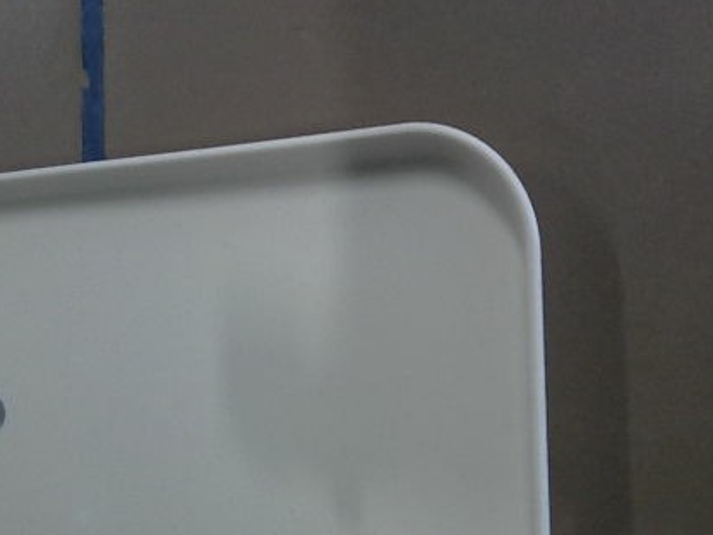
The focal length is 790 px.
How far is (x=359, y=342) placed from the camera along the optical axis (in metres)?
0.225

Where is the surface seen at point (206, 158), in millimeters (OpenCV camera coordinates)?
(-45, -33, 242)

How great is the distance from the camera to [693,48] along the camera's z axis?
0.191 metres

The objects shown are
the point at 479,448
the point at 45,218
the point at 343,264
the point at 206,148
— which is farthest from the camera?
the point at 45,218

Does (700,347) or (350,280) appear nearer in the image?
(700,347)

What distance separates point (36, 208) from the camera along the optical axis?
11.10 inches

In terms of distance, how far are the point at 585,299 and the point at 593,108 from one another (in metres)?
0.049

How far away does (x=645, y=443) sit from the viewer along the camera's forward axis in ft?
0.629

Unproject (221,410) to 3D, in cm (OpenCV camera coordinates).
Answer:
(-4.1, 4.3, 24.4)

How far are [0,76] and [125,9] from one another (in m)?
0.060

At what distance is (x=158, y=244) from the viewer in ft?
0.848

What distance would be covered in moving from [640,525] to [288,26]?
172mm

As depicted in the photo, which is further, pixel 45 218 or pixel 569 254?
pixel 45 218

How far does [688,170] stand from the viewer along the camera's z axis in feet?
0.625

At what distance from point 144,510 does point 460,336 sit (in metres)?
0.118

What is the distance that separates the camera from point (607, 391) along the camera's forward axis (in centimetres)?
19.6

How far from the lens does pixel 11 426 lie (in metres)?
0.281

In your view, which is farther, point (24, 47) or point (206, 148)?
point (24, 47)

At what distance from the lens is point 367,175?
22.6 cm

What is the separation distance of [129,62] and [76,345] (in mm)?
96

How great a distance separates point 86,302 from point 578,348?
163 millimetres

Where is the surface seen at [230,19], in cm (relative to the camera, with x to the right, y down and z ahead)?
(-4.0, -7.9, 25.3)

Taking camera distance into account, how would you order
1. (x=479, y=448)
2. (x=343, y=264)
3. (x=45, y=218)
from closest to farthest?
1. (x=479, y=448)
2. (x=343, y=264)
3. (x=45, y=218)
